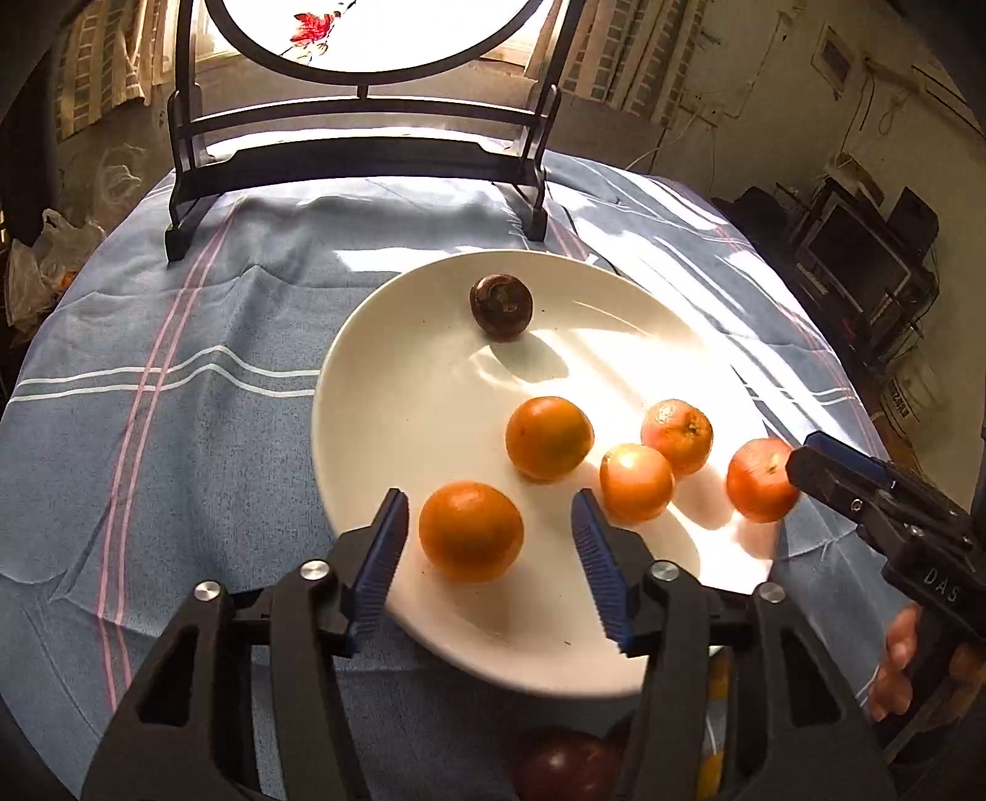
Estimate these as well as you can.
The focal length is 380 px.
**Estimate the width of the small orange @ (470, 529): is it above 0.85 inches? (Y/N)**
Y

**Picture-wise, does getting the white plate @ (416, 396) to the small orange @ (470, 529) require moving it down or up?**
Down

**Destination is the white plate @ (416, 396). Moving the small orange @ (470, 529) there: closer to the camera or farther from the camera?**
Farther

